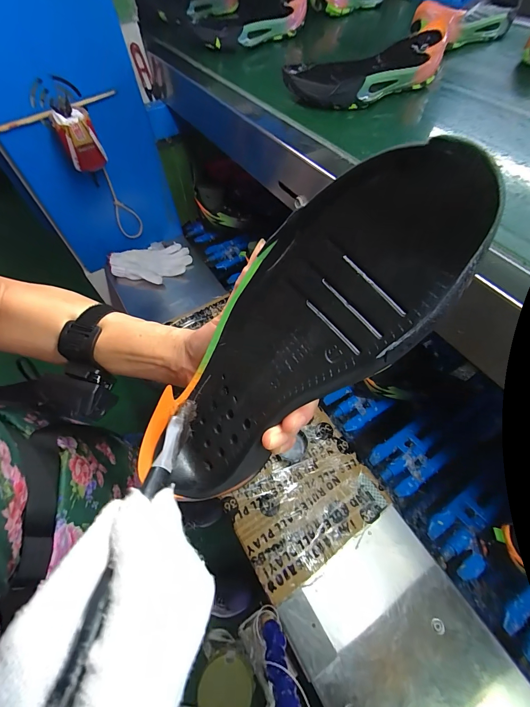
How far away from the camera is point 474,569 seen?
0.491 metres

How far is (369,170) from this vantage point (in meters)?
0.147

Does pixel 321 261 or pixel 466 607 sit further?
pixel 466 607

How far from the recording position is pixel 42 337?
29.1 centimetres

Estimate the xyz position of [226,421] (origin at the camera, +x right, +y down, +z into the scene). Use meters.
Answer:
(-0.029, 0.051, 0.230)

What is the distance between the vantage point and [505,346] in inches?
10.85

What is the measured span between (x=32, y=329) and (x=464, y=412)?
0.756m

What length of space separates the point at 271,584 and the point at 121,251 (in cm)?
80.6

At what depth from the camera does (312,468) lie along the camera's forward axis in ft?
1.772

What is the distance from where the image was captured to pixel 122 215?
77.1 cm

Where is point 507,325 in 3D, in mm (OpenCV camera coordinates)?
(209, -25, 265)

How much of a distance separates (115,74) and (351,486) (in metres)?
0.879

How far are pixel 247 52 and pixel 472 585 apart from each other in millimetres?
1178

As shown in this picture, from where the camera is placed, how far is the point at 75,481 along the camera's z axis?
30.0cm

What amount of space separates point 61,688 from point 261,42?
90.2cm

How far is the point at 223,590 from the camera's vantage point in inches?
39.38

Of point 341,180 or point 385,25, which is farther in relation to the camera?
point 385,25

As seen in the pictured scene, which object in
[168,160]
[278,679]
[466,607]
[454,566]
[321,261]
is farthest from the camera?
[168,160]

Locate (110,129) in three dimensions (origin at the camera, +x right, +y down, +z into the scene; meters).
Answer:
(-0.331, -0.479, 0.658)

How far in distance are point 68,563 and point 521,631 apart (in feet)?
2.079

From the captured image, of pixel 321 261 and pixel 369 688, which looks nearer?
pixel 321 261

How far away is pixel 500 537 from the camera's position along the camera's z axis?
42.2cm

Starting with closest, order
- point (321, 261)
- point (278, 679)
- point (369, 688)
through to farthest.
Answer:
1. point (321, 261)
2. point (278, 679)
3. point (369, 688)
